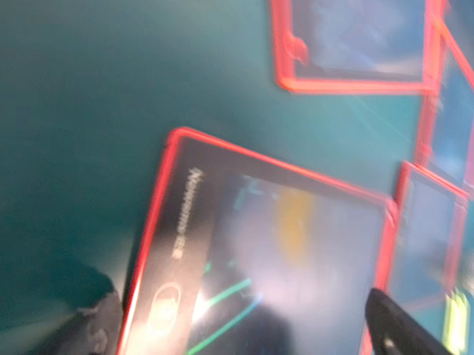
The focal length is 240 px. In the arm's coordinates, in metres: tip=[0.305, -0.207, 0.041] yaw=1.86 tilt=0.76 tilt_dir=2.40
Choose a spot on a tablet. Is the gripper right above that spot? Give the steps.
Tablet: pixel (266, 248)
Where the gripper would land: (212, 264)
Gap right in the image ≈ 0.035 m
Gap up in the image ≈ -0.003 m
Image right, in the arm's axes = (cos(yaw), sin(yaw)) = (cos(1.86), sin(1.86)) = (-0.285, 0.958)
Image up, in the arm's axes = (-sin(yaw), cos(yaw)) = (-0.958, -0.285)
Move = gap right × image right + gap up × image up = 0.035 × (-0.285, 0.958) + (-0.003) × (-0.958, -0.285) = (-0.007, 0.034) m
Goal = tip + move = (0.305, -0.207) + (-0.007, 0.034) = (0.298, -0.173) m
Length of the move = √((-0.007)² + 0.034²) = 0.035 m
Lined up (within 0.02 m)? 0.035 ≥ 0.02, so no
